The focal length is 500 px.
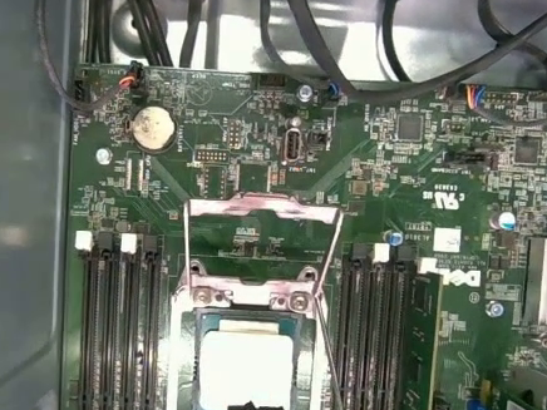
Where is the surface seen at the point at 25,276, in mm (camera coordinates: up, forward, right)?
(-29, 192, -101)

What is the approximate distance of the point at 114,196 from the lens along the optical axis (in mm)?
237

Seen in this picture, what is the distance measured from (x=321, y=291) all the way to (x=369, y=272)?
24 mm

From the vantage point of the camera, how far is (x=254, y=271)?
0.242m

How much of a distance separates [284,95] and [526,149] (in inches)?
4.79

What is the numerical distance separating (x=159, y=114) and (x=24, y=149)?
67mm

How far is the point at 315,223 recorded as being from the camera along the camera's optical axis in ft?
0.806

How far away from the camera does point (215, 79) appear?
0.795 feet

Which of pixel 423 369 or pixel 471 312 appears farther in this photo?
pixel 471 312

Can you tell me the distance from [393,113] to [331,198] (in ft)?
0.168

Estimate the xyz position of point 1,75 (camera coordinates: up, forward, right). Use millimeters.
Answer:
(44, 162, -92)

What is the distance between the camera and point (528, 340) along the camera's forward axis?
0.254 m

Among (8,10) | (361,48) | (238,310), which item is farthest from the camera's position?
(361,48)

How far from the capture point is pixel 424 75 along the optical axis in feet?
0.869

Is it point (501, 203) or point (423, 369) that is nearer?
point (423, 369)

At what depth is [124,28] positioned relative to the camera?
253 millimetres

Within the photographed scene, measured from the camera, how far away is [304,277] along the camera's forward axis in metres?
0.245
